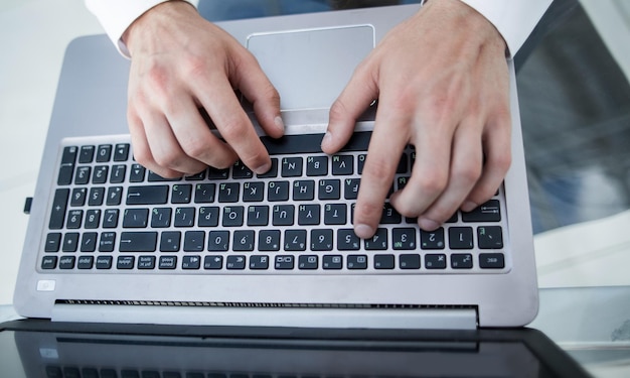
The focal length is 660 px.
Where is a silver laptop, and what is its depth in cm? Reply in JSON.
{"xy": [260, 219], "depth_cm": 49.5}
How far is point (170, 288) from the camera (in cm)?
49.3
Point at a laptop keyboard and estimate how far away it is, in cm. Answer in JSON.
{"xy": [249, 217], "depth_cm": 49.7}
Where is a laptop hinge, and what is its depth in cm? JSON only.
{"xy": [273, 316], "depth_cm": 48.1}
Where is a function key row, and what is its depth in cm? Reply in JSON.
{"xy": [279, 261], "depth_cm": 48.3}
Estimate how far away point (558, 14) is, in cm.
62.0
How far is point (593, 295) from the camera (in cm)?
52.9
